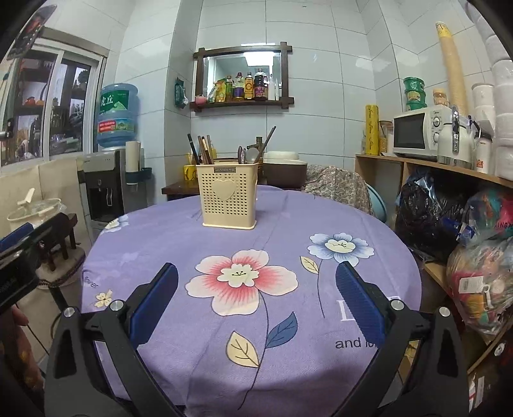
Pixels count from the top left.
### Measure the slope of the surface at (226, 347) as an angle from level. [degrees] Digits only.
0

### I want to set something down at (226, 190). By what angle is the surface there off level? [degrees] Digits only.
86

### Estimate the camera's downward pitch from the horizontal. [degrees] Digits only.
17

